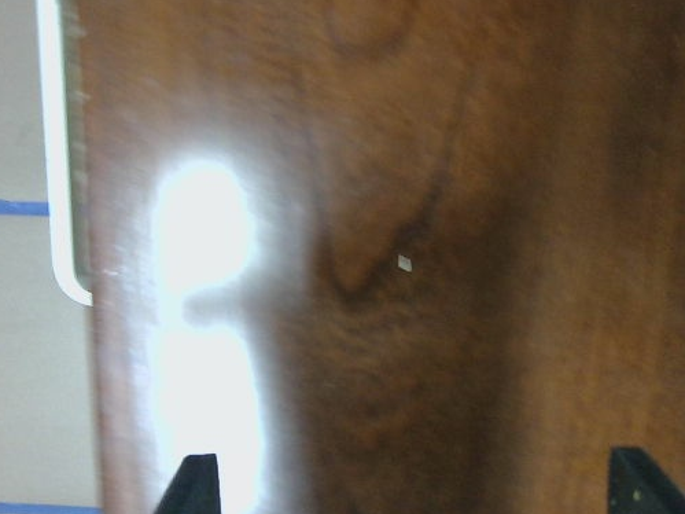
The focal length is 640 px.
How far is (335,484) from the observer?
0.854 ft

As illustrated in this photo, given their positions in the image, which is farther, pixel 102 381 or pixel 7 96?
pixel 7 96

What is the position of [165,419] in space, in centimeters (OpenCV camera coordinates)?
(-7.0, 6.4, 25.5)

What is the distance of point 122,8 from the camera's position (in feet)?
0.727

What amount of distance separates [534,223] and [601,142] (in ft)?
0.123

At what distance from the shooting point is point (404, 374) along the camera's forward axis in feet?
0.816

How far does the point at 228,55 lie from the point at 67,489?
41.1cm

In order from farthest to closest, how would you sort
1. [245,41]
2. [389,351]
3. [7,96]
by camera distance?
1. [7,96]
2. [389,351]
3. [245,41]

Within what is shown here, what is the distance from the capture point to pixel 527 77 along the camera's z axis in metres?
0.223

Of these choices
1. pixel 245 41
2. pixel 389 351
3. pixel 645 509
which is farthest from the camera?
pixel 389 351

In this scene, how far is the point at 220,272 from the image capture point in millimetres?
241

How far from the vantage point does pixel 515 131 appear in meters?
0.227

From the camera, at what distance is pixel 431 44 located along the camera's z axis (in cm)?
22.1

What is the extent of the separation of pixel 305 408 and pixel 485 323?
0.078m

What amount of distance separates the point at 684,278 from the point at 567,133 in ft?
0.236

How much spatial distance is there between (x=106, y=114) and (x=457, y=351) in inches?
6.18

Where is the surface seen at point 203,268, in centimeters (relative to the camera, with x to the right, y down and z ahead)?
(-5.2, 0.4, 24.1)

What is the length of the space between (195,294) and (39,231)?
272 mm

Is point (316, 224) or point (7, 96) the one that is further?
point (7, 96)

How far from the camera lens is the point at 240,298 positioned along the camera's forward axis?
0.798 ft

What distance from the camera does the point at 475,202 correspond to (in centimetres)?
23.3

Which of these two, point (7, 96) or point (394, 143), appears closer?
point (394, 143)

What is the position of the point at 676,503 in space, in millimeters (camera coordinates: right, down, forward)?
(62, 46, 118)
